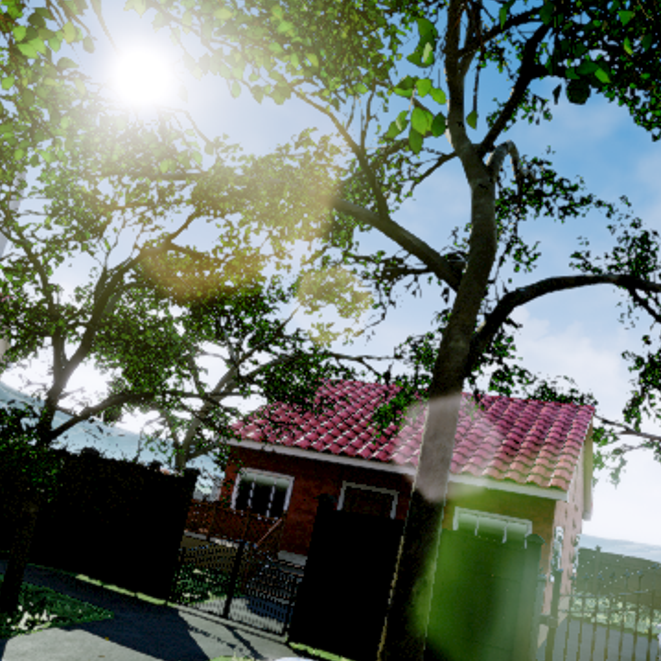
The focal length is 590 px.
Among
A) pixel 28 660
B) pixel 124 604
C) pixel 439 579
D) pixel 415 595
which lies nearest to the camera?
pixel 415 595

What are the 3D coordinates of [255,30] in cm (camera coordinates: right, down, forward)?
(-54, -228, 475)

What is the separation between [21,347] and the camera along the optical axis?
1110 centimetres

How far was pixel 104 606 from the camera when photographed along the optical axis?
10.7 m

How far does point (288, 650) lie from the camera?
984cm

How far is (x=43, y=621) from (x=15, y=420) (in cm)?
335

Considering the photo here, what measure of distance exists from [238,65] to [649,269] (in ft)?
62.1

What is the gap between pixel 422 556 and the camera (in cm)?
711

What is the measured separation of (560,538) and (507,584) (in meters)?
7.99

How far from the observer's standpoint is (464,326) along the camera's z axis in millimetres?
8172

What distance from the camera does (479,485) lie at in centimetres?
1437

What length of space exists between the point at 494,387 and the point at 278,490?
8.28m

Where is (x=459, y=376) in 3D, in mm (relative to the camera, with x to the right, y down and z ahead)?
(1813, 656, 7927)

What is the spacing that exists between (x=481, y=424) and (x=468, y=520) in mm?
3648

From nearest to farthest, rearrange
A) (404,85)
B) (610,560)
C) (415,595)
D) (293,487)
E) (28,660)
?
(404,85) < (415,595) < (28,660) < (293,487) < (610,560)

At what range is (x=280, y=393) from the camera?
35.4 feet

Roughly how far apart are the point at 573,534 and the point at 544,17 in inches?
777

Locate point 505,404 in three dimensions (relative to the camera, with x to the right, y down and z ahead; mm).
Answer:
(6133, 2594, 19706)

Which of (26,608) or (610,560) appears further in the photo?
(610,560)

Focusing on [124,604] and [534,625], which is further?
[124,604]

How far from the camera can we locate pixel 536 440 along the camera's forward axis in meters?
16.3

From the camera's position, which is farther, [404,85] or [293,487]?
[293,487]

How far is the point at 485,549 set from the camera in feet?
30.2
